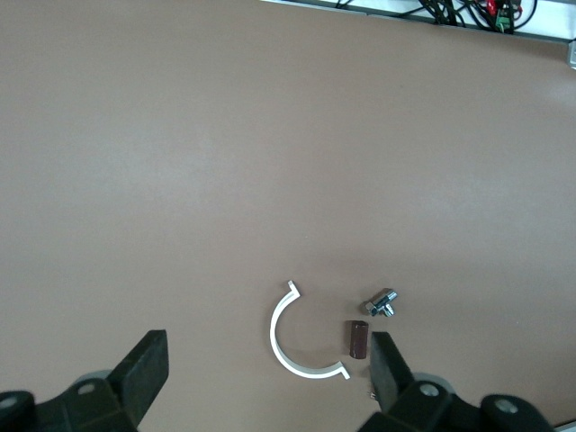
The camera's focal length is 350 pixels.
- What's the distance to pixel (56,162) from the camera position?
Options: 122.9 cm | 60.1 cm
- 60.1 cm
- What's the distance to pixel (23,130) from the camera position?
Options: 59.7 cm | 235.3 cm | 149.0 cm | 94.3 cm
- 59.7 cm
- What's the distance to pixel (313,43) from the camera position?
Options: 28.4 cm | 13.1 cm | 61.6 cm | 6.1 cm
- 61.6 cm
- What's the distance to pixel (18,303) from the camera position?
Options: 97.0 cm | 60.5 cm | 23.5 cm | 37.7 cm
- 60.5 cm
